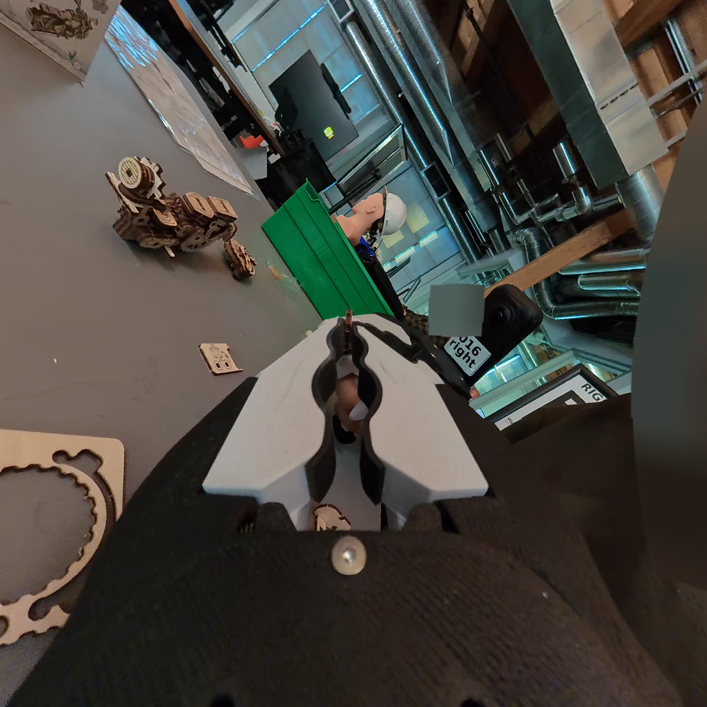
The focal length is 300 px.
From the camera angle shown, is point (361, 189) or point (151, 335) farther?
point (361, 189)

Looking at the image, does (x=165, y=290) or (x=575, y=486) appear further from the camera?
(x=575, y=486)

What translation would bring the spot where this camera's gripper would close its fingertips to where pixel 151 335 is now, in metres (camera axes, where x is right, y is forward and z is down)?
(-0.108, 0.007, 0.005)

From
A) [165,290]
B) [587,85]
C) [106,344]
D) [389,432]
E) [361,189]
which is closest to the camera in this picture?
[389,432]

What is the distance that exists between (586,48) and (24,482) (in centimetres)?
311.9

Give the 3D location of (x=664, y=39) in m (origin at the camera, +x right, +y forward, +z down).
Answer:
(2.242, 2.141, -2.266)

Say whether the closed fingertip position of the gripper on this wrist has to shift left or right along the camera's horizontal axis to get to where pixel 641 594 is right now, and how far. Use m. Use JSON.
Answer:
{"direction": "right", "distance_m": 0.187}

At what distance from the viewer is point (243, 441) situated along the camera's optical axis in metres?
0.075

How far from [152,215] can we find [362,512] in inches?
10.58

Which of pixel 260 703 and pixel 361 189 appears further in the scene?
pixel 361 189

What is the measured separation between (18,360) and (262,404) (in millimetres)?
91

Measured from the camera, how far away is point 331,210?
1.272 metres

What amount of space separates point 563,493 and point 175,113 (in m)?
0.635

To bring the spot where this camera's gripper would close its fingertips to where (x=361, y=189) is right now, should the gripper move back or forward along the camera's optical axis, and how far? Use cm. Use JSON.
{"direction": "forward", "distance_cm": 111.8}

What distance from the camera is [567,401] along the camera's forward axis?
79.1 cm

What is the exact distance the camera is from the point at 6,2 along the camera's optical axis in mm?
183

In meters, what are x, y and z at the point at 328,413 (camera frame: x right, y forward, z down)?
(-0.026, 0.307, 0.062)

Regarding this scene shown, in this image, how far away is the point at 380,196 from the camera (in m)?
1.686

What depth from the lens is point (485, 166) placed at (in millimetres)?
3984

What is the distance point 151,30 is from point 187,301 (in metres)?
2.915

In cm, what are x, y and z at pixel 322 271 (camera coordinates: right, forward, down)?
(-5.1, 48.3, -13.3)

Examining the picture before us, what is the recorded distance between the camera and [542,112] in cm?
309.9

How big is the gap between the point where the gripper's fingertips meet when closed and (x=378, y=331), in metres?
0.055

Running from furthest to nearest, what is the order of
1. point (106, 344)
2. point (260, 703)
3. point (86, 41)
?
point (86, 41) → point (106, 344) → point (260, 703)

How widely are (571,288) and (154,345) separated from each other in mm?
4148

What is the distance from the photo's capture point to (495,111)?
3841 millimetres

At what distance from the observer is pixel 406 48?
430.5 centimetres
